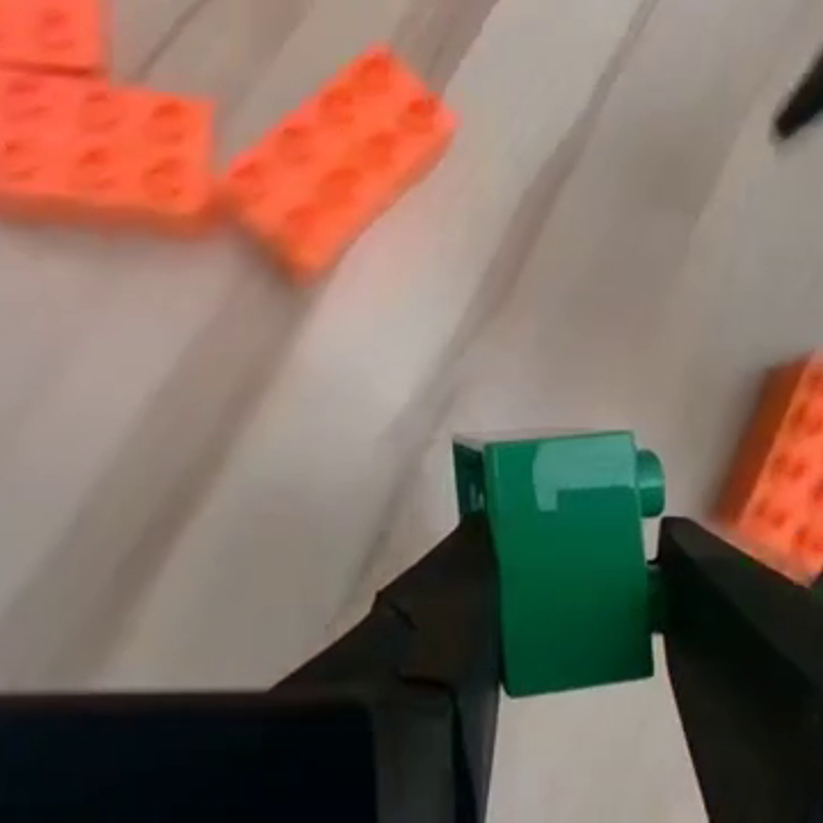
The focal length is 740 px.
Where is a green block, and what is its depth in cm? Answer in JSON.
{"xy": [568, 488], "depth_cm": 9.2}
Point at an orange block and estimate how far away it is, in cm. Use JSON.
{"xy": [348, 149], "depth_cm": 19.4}
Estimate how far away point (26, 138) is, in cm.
16.9
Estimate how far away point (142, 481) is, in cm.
18.5
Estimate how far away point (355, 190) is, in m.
0.190
